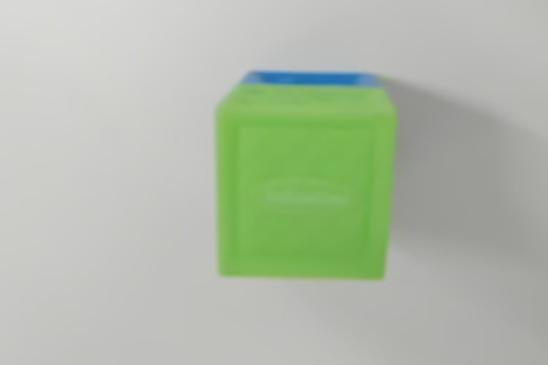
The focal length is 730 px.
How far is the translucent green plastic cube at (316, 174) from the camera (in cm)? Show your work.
Real size ≈ 5.2 cm
Edges: (218, 172), (391, 176)
Size in the image = √((391 - 218)² + (176 - 172)²) = 173 px
Depth = focal length × real size / size in the image = 730 × 5.2 / 173 = 21.9 cm
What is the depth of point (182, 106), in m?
0.322
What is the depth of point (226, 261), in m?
0.229
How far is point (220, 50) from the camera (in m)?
0.315
